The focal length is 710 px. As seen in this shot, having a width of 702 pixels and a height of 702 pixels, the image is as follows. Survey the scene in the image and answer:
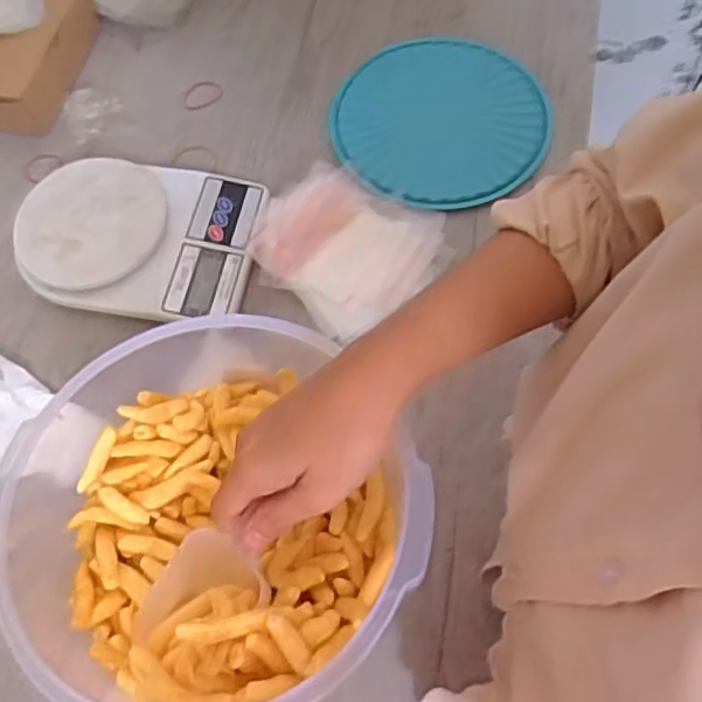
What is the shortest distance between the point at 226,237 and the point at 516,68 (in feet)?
1.115

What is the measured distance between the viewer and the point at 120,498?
1.384 ft

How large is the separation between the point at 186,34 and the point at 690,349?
648 millimetres

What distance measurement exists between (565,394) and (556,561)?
0.075 m

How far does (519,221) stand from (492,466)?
0.221 metres

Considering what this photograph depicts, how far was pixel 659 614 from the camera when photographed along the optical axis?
0.264 metres

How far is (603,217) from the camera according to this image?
0.378 metres

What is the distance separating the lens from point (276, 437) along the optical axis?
0.340 meters

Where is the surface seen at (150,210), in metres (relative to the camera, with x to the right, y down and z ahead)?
(-0.181, -0.126, 0.628)

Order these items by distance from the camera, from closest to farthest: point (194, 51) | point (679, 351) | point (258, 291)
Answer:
point (679, 351) → point (258, 291) → point (194, 51)

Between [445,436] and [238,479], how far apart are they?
0.257 metres

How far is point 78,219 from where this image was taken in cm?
62.5

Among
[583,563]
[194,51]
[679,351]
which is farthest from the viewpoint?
[194,51]

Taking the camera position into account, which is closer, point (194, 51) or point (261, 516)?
point (261, 516)

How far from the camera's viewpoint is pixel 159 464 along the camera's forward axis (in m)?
0.432

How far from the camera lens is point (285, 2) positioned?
0.770 metres

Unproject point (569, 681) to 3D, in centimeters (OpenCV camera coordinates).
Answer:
(9.1, 13.7, 31.0)

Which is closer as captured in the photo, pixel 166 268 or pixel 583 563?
pixel 583 563

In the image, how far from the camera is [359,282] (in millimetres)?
598

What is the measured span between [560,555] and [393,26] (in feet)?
2.352

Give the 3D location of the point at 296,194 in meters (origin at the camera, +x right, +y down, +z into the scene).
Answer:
(-0.049, -0.139, 0.620)

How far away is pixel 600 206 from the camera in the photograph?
1.250 feet

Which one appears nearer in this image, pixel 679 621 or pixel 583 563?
pixel 679 621
